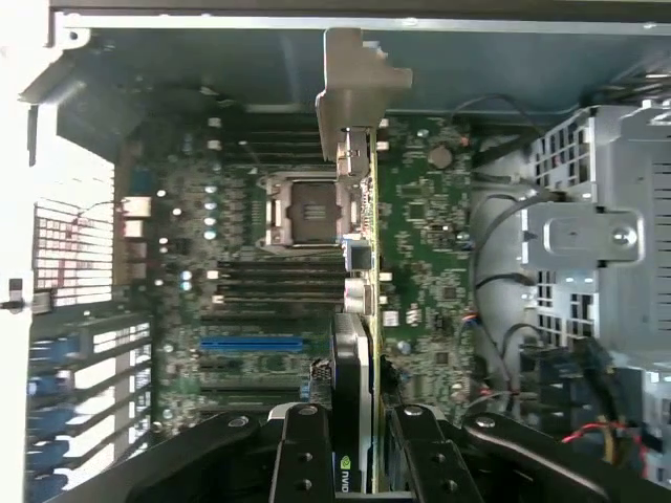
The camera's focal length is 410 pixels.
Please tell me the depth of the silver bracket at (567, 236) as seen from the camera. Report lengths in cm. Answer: 29
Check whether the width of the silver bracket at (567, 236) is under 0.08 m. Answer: yes
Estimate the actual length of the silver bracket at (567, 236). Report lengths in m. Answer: 0.09
